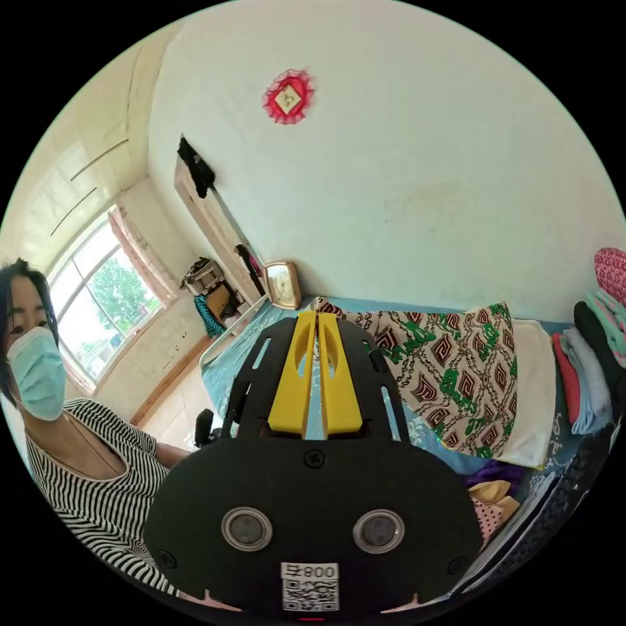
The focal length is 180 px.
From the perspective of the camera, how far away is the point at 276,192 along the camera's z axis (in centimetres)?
71.3

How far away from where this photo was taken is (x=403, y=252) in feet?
1.86

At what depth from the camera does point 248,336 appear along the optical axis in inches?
50.20

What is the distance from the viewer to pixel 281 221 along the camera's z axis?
839 millimetres

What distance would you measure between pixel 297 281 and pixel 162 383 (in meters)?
3.17

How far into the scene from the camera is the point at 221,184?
891 millimetres

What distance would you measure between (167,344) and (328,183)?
320.9 centimetres

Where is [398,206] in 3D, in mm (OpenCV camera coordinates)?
(251, -340, 460)

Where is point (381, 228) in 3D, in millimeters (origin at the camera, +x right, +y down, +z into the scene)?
(225, -307, 557)

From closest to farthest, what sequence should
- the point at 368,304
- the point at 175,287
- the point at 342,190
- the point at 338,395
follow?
1. the point at 338,395
2. the point at 342,190
3. the point at 368,304
4. the point at 175,287

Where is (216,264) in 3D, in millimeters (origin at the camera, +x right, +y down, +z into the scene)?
(-1241, -677, 2026)

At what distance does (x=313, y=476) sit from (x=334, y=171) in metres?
0.71

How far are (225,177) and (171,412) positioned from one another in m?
2.88

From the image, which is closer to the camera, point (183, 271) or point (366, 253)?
point (366, 253)

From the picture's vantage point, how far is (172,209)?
1868 millimetres

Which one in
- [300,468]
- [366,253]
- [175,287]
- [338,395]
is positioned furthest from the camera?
[175,287]

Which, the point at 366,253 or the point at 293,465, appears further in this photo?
the point at 366,253

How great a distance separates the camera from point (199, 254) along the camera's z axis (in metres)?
2.37

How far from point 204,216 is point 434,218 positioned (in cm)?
207.1

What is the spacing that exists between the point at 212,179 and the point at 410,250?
4.077 ft

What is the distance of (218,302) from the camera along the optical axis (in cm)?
222.4

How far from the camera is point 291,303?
3.770ft

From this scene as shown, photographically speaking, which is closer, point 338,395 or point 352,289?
point 338,395
